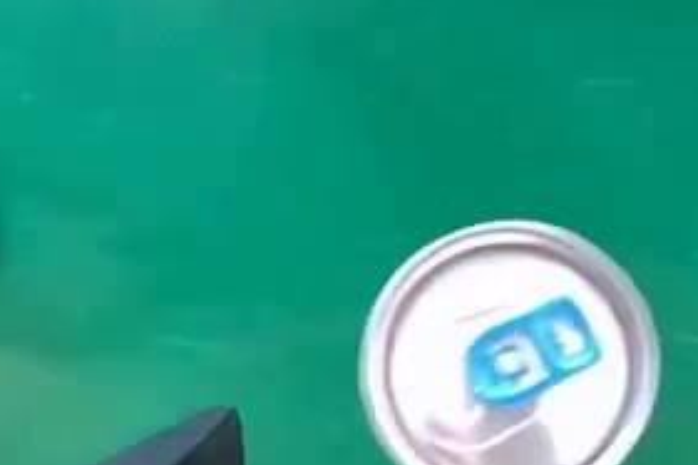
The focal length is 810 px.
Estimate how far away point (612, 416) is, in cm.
14.5
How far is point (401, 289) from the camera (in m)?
0.15
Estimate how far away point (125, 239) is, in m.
0.31
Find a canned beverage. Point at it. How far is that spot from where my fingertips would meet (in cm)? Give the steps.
Where the fingertips would meet: pixel (551, 454), depth ~ 10.9 cm
Canned beverage: pixel (510, 361), depth ~ 14.7 cm
Forward = object depth - fingertip depth = 14.7 - 10.9 = 3.8 cm
Right of the fingertips ~ -0.4 cm
Down from the fingertips ~ -1.0 cm
Total distance = sqrt(forward**2 + right**2 + down**2) = sqrt(3.8**2 + (-0.4)**2 + (-1.0)**2) = 3.9 cm
